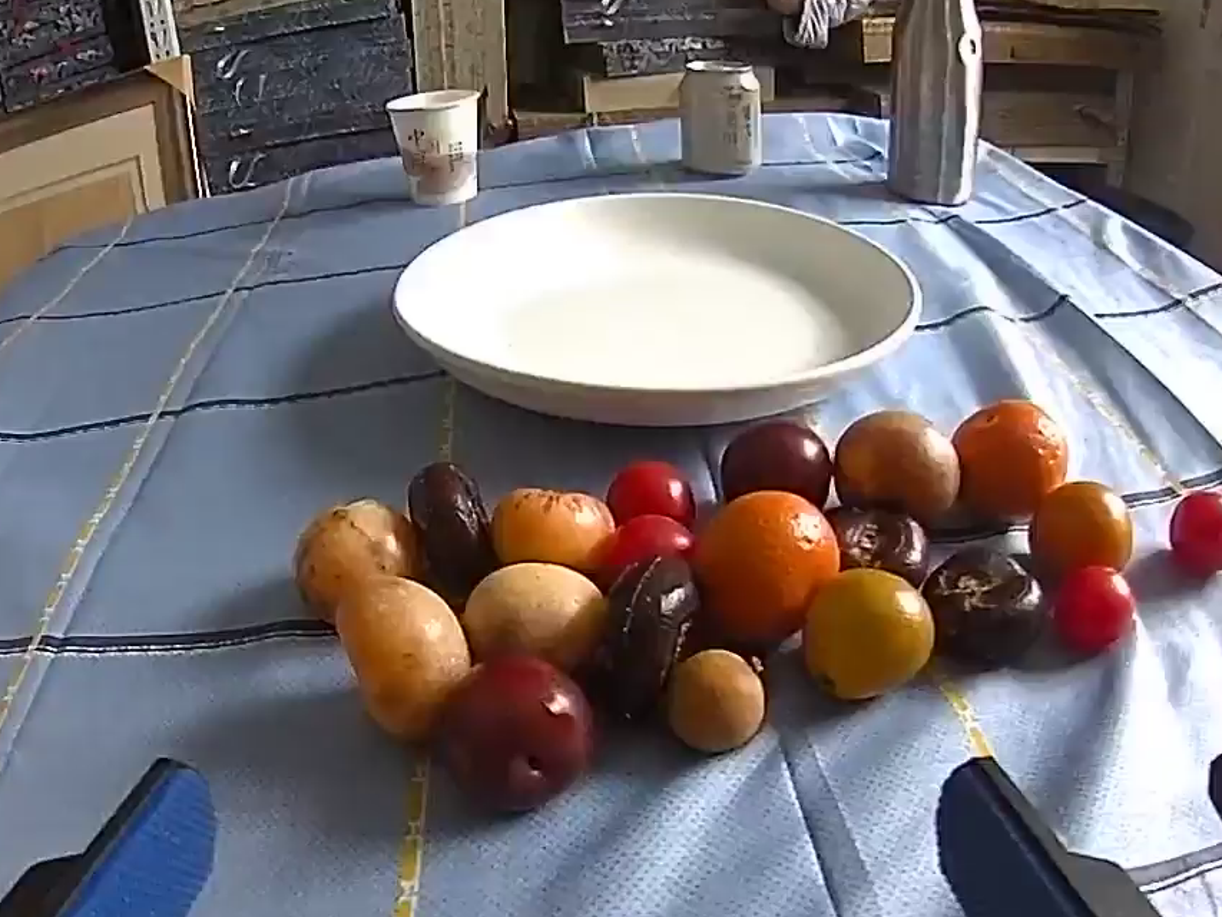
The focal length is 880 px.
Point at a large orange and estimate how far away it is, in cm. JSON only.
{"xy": [765, 558], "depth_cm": 24.6}
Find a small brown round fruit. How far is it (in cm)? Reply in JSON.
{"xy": [717, 701], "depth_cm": 22.4}
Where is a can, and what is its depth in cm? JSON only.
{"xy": [717, 92], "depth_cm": 62.2}
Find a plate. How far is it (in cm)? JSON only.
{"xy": [605, 305], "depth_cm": 45.8}
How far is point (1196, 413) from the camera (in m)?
0.356
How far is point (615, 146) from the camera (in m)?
0.738
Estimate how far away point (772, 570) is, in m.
0.245
